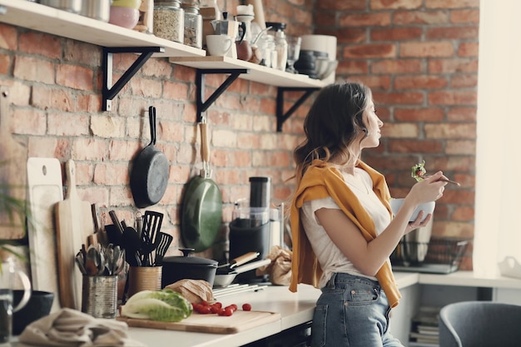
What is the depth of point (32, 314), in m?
2.037
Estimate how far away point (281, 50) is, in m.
3.369
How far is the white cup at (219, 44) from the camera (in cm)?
291.0
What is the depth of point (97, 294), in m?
2.268
